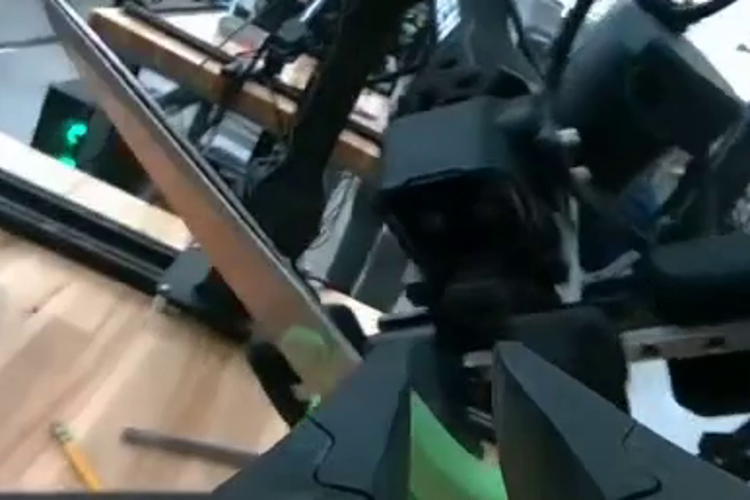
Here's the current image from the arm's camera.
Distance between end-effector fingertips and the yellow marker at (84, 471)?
39.1 centimeters
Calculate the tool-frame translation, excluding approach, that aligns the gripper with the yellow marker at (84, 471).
left by 22.0 centimeters, down by 21.3 centimeters
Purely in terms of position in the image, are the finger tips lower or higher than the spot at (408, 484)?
higher
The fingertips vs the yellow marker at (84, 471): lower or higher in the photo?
higher
